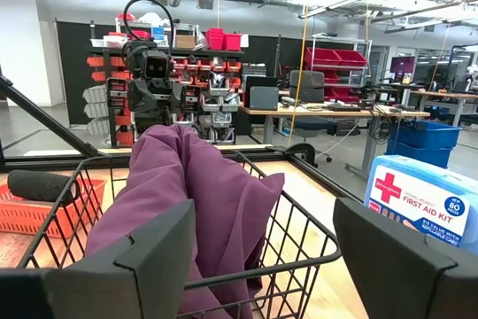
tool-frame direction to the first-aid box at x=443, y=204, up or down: Down.
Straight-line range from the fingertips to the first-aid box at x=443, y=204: 305 mm.
